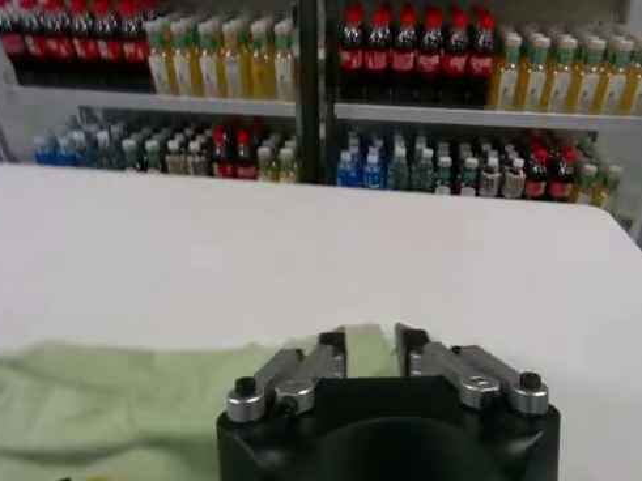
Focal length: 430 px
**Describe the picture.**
A black and silver gripper is over a white table with a light green cloth on it, and shelves of bottled drinks stand behind.

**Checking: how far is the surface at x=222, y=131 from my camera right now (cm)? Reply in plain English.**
Approximately 138.0 centimeters.

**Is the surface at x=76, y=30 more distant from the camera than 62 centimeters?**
yes

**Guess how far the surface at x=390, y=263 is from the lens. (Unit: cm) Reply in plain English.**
I'd estimate 42.8 centimeters.

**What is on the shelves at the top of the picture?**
Bottled drinks

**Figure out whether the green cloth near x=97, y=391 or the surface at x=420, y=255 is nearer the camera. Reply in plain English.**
It's the green cloth near x=97, y=391.

